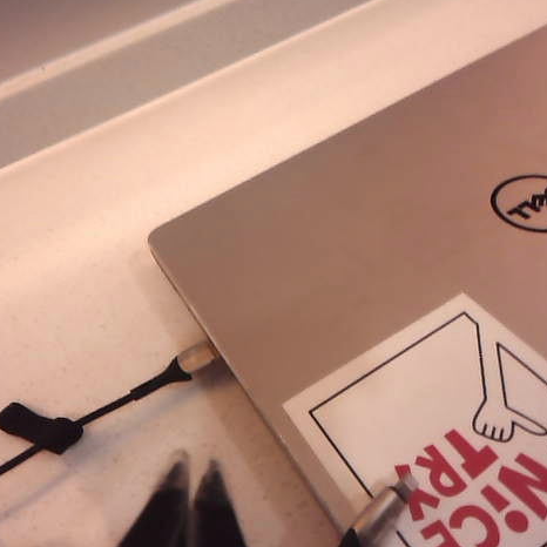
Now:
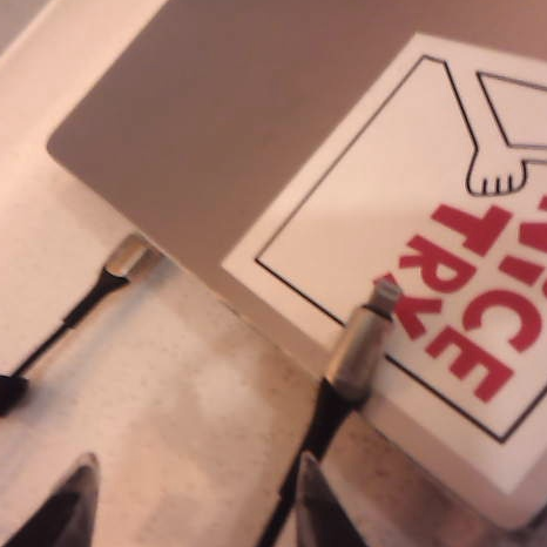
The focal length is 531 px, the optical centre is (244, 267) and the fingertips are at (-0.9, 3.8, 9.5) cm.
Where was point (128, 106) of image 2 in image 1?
[229, 234]
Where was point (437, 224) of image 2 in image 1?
[447, 443]
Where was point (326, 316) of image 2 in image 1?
[355, 478]
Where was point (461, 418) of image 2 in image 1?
out of view
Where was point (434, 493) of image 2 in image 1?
out of view
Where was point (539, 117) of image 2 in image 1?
[530, 396]
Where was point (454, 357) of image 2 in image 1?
[438, 543]
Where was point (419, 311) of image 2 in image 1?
[422, 502]
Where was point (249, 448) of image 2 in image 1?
out of view
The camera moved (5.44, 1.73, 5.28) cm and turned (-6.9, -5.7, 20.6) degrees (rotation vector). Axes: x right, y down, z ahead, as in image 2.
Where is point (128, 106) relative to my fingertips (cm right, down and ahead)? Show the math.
Same point in image 1: (229, 234)
Lens distortion: small
Corrected for the turn = (229, 234) rotated by (6.9, 5.7, -20.6) degrees = (259, 168)
Disparity in x = 259 − 128 = 131 px
Pixels from centre = 259 − 244 = 15 px
Depth = (focal length × move right − pixels from centre × move ahead) ÷ disparity = (531 × 5.44 − 15 × 5.28) ÷ 131 = (2888.64 − 79.2) ÷ 131 = 2809.44 ÷ 131 = 21.4 cm
Right of the camera = (x − centre x) × depth ÷ focal length = (128 − 244) × 21.4 ÷ 531 = -4.7 cm
Down from the camera = (y − centre y) × depth ÷ focal length = (106 − 267) × 21.4 ÷ 531 = -6.5 cm
From the fingertips = (right, down, depth) − fingertips = (-4.7, -6.5, 21.4) − (-0.9, 3.8, 9.5) = (-3.8, -10.3, 11.9) cm
Is that point where the fingertips would close? no
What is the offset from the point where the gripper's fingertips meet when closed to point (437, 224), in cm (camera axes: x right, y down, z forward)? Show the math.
Same point in image 1: (447, 443)
Lens distortion: small
Corrected for the turn = (447, 443) rotated by (6.9, 5.7, -20.6) degrees = (543, 289)
Disparity in x = 543 − 437 = 106 px
Pixels from centre = 543 − 244 = 299 px
Depth = (focal length × move right − pixels from centre × move ahead) ÷ disparity = (531 × 5.44 − 299 × 5.28) ÷ 106 = (2888.64 − 1578.72) ÷ 106 = 1309.92 ÷ 106 = 12.4 cm
Right of the camera = (x − centre x) × depth ÷ focal length = (437 − 244) × 12.4 ÷ 531 = 4.5 cm
Down from the camera = (y − centre y) × depth ÷ focal length = (224 − 267) × 12.4 ÷ 531 = -1.0 cm
From the fingertips = (right, down, depth) − fingertips = (4.5, -1.0, 12.4) − (-0.9, 3.8, 9.5) = (5.4, -4.8, 2.9) cm
Is that point where the fingertips would close? no
